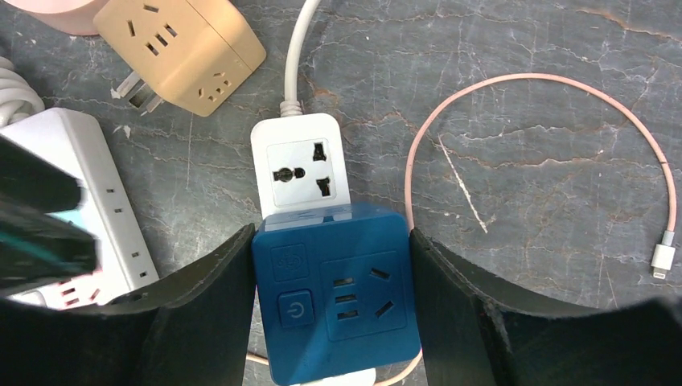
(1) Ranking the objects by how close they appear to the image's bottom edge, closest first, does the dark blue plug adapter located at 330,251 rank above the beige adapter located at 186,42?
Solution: yes
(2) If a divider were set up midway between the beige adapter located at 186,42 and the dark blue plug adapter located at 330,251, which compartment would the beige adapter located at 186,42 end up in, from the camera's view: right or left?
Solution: left
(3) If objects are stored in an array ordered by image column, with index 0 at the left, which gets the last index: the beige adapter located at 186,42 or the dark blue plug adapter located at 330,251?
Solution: the dark blue plug adapter
